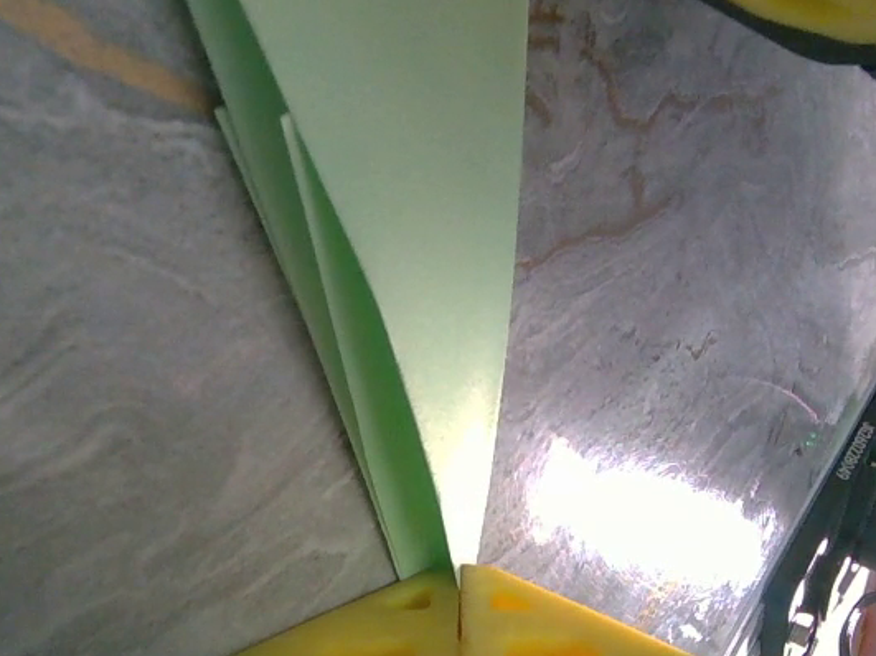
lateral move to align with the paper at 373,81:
Left: 0.008 m
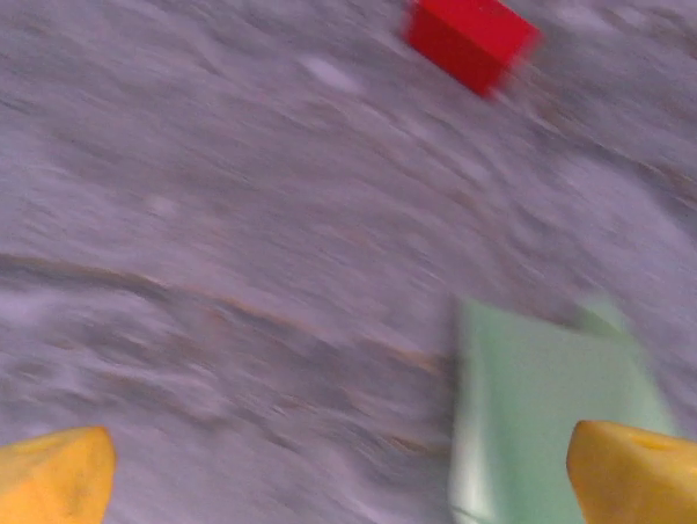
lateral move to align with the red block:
Right: 0.067 m
